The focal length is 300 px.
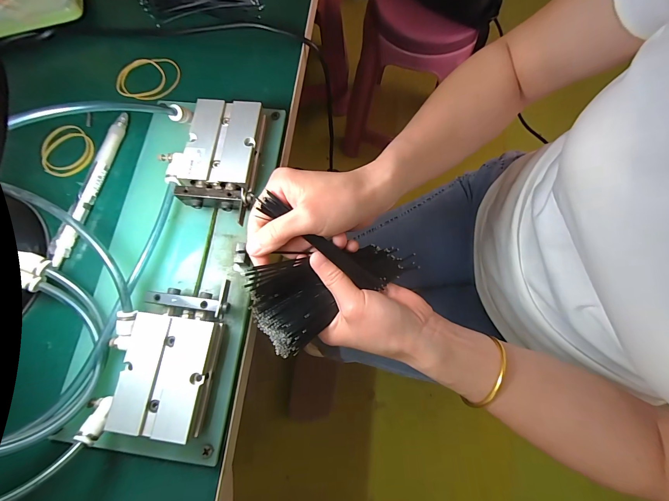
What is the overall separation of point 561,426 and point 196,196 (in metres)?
0.318

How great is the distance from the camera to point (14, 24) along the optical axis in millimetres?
293

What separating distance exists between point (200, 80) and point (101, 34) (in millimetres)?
133

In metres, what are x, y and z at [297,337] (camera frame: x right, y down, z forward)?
(-0.027, 0.064, 0.223)

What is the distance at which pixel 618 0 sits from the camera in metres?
0.184

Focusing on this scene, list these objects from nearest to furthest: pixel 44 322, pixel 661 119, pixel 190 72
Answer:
pixel 661 119, pixel 44 322, pixel 190 72

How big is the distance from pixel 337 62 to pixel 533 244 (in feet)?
3.036

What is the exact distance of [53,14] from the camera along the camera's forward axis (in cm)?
29.5

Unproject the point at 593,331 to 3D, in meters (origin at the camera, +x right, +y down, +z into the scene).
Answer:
(0.220, 0.069, 0.260)

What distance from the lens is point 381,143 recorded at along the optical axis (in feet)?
3.157

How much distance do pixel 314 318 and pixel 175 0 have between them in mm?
356

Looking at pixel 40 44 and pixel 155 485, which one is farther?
pixel 40 44

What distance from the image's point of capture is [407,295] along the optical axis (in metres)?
0.245

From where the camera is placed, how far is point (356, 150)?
110.6 cm

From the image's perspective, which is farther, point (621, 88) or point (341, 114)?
point (341, 114)

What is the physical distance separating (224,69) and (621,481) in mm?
468

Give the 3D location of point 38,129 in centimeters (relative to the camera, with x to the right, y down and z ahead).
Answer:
(-27.2, -11.1, 27.9)

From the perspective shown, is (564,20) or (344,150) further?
(344,150)

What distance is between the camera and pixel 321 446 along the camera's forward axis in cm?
85.2

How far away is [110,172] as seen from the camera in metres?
0.273

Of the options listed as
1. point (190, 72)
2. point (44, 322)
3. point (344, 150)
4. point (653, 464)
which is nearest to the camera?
point (653, 464)

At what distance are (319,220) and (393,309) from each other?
0.085 metres

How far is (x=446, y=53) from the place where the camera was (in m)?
0.697
